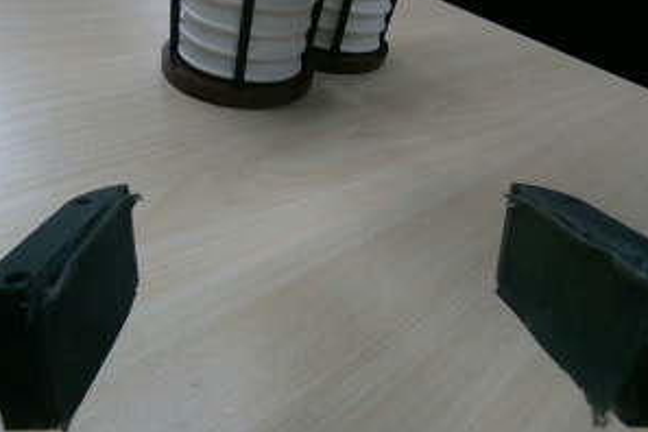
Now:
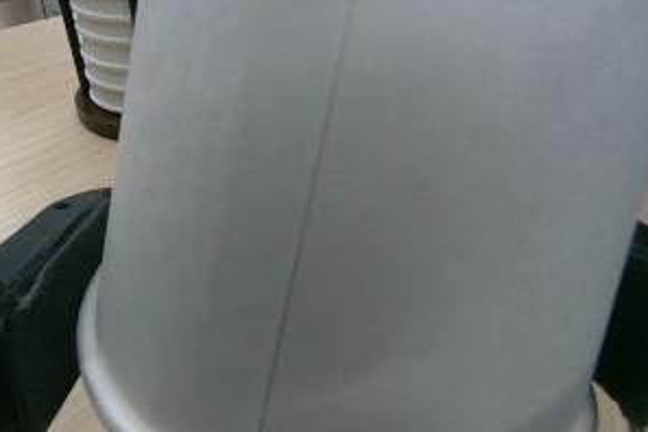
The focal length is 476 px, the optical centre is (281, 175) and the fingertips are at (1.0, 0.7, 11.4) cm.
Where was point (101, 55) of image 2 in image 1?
[204, 12]
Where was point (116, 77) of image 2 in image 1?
[217, 37]
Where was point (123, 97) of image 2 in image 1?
[220, 59]
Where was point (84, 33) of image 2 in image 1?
out of view
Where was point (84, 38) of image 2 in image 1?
out of view
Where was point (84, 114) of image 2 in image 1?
[168, 67]
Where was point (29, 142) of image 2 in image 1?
[109, 85]
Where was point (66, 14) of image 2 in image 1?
out of view
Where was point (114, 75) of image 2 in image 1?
[214, 34]
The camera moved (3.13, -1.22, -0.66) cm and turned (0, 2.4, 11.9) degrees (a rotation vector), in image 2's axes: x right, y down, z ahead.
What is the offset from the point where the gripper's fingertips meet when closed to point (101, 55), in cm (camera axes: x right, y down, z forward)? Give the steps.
In image 1: (204, 12)
Lens distortion: small
Without the rotation = (204, 12) rotated by (0, -2.4, -11.9) degrees = (151, 32)
Shift in x = 151 - 101 = 50 px
Pixels from centre = 151 - 281 = -130 px
Depth = (focal length * move right - pixels from centre * move ahead) / shift = (476 * 3.13 - (-130) * (-0.66)) / 50 = (1489.88 - 85.8) / 50 = 1404.08 / 50 = 28.1 cm
Right of the camera = (x - centre x) * depth / focal length = (101 - 281) * 28.1 / 476 = -10.6 cm
Down from the camera = (y - centre y) * depth / focal length = (55 - 175) * 28.1 / 476 = -7.1 cm
Offset = (right, down, depth) - fingertips = (-10.6, -7.1, 28.1) - (1.0, 0.7, 11.4) = (-11.6, -7.8, 16.7) cm
Between the fingers? no
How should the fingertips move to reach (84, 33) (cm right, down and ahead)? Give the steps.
In image 1: out of view, so can't triangulate
Depth by eye: about 28.3 cm
Right of the camera = (x - centre x) * depth / focal length = (84 - 281) * 28.3 / 476 = -11.7 cm
Down from the camera = (y - centre y) * depth / focal length = (33 - 175) * 28.3 / 476 = -8.4 cm
Offset = (right, down, depth) - fingertips = (-11.7, -8.4, 28.3) - (1.0, 0.7, 11.4) = (-12.7, -9.1, 16.9) cm
Between the fingers? no
